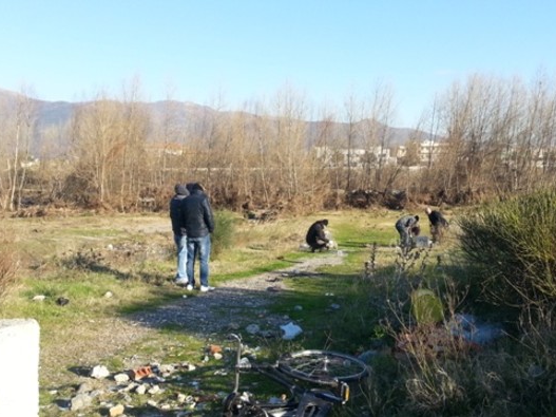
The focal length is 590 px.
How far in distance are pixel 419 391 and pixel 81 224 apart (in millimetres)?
25605

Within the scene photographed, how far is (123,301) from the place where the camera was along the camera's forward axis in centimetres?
1032

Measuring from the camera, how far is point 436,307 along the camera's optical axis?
6.70 m

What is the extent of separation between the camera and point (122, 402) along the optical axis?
18.8ft

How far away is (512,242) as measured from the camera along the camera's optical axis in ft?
21.5

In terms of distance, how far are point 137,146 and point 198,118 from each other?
18.7ft

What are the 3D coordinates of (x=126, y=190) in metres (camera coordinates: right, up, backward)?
(-9.02, 1.07, -35.69)

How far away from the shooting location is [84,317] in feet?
30.1

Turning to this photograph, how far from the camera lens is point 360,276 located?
39.7 ft

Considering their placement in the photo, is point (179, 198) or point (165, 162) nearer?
point (179, 198)

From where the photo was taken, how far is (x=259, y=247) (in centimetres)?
1901

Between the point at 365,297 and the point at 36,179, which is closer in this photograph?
the point at 365,297

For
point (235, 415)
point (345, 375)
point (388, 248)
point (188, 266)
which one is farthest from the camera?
point (388, 248)

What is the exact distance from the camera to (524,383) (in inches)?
186

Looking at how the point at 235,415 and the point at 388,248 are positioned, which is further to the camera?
the point at 388,248

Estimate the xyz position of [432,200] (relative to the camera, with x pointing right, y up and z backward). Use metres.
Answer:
(10.25, 0.56, -38.59)

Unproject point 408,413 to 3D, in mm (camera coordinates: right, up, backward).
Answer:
(1067, -1670, -4744)

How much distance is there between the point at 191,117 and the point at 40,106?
9327 mm

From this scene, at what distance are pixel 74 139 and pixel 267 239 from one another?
19.4 meters

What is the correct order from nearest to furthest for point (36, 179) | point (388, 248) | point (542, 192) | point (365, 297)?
point (542, 192) < point (365, 297) < point (388, 248) < point (36, 179)

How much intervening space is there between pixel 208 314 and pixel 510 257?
488 centimetres

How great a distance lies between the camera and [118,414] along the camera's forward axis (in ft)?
17.7

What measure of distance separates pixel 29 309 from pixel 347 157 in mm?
33848
